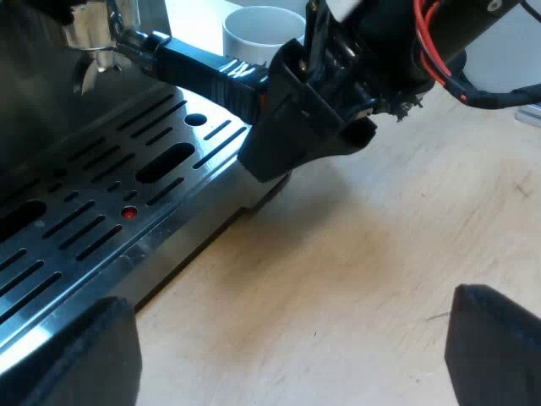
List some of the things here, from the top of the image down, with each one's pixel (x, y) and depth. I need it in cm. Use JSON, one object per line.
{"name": "white mug", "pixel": [254, 35], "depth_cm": 51.2}
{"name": "silver espresso machine", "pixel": [114, 176], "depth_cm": 37.4}

